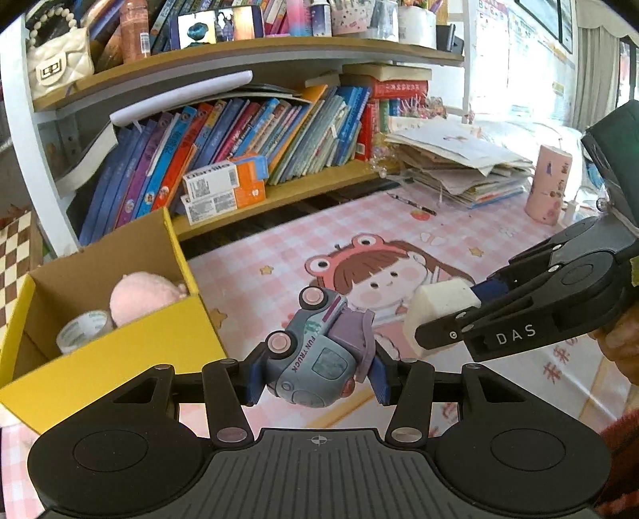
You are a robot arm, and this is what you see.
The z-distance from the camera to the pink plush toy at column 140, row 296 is 291 mm.
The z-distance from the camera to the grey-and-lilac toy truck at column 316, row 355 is 122 mm.
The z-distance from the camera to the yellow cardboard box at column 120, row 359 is 193 mm.
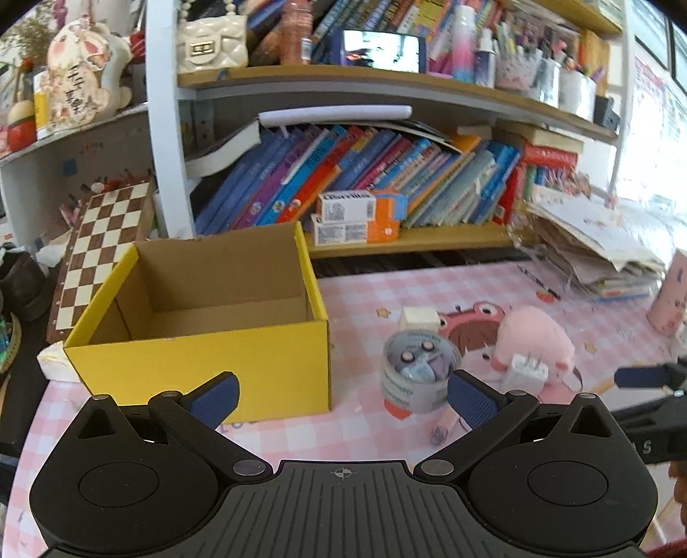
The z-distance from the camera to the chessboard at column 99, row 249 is 374 mm.
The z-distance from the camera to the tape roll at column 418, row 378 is 301 mm.
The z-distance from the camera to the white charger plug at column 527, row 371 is 284 mm.
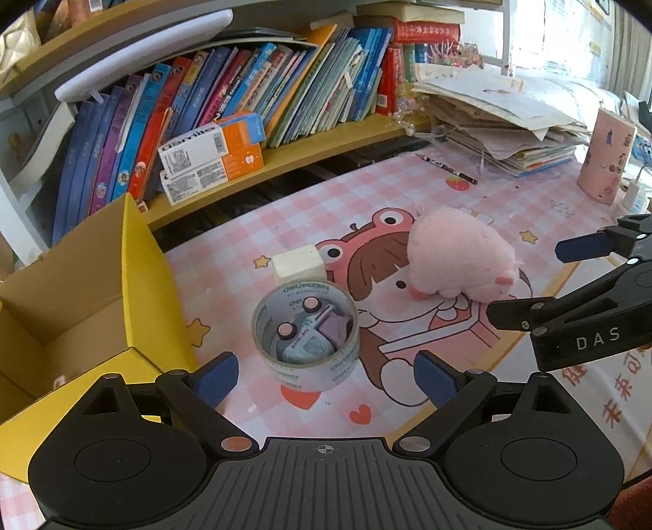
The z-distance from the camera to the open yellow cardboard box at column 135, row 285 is 176 mm.
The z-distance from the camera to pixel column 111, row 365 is 126 mm.
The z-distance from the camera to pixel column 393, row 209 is 378 mm.
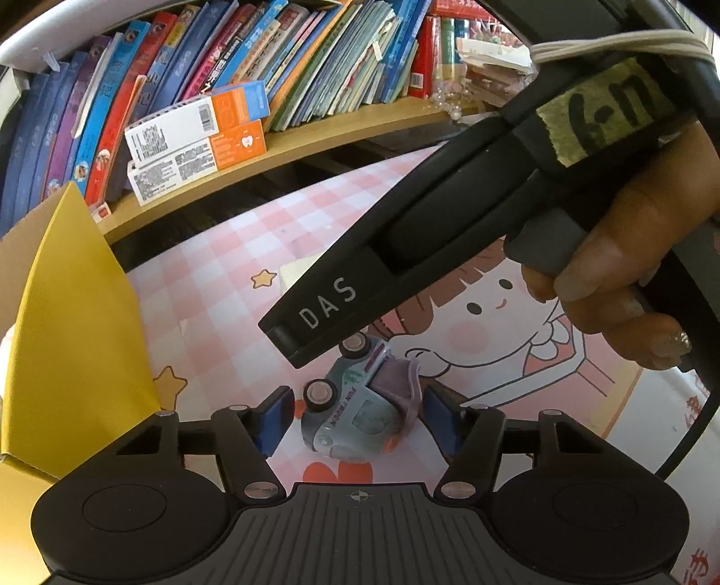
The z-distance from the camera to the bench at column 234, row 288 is 241 mm.
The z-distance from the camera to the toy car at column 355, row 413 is 126 mm.
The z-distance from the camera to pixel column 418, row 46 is 384 mm.
